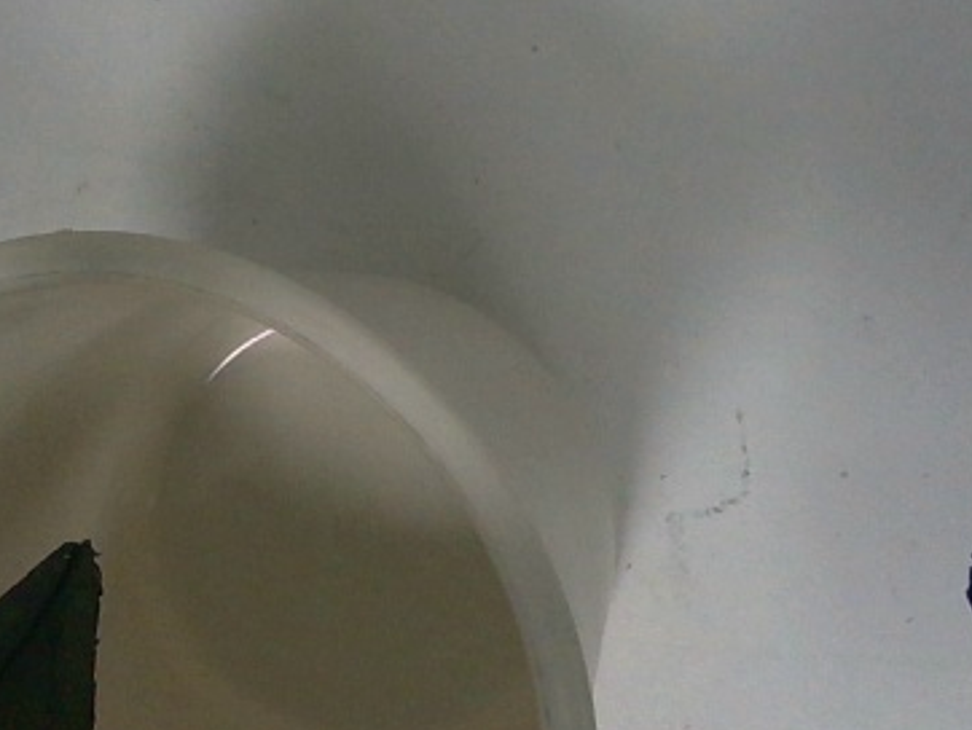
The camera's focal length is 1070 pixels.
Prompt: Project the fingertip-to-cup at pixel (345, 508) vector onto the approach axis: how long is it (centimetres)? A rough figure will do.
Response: 7cm.

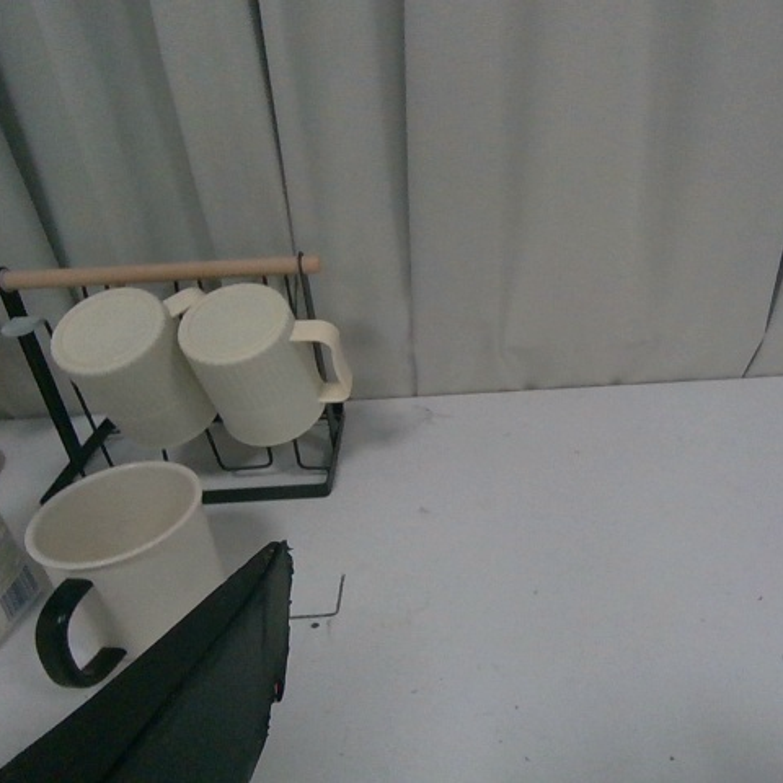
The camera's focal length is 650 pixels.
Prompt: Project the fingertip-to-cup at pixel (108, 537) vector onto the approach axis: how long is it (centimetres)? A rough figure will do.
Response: 24cm.

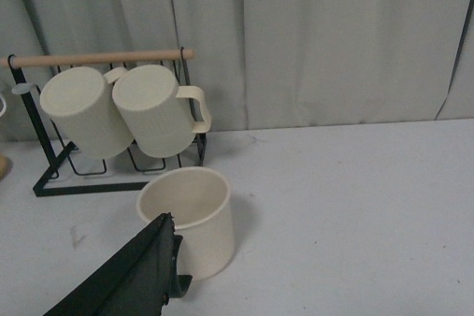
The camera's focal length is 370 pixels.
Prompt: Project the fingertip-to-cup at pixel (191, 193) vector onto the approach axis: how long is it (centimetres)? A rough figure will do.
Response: 26cm.

